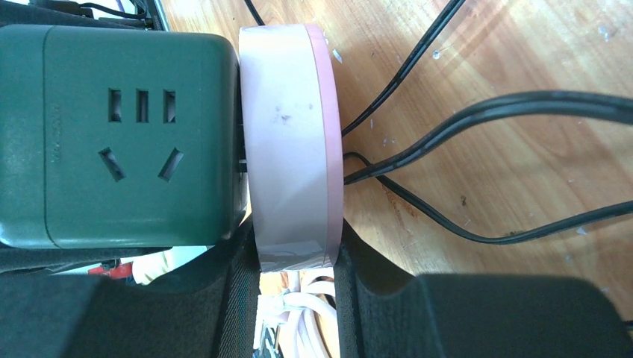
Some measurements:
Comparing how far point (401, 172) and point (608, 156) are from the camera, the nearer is point (608, 156).
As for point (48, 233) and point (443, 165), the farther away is point (443, 165).
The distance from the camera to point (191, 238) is 8.2 cm.
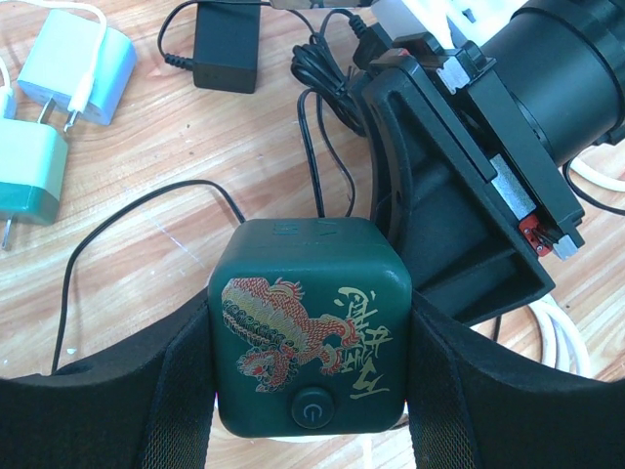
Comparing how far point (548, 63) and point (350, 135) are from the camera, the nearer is point (548, 63).
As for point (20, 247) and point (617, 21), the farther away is point (20, 247).
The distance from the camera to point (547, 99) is 13.9 cm.
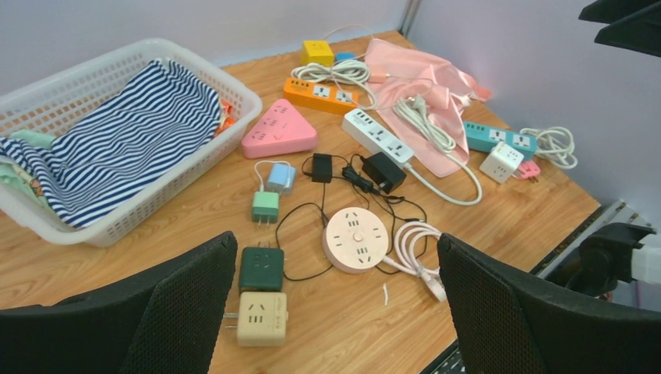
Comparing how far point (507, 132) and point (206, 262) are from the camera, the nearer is point (206, 262).
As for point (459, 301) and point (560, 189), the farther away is point (560, 189).
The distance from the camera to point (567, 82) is 73.7 cm.
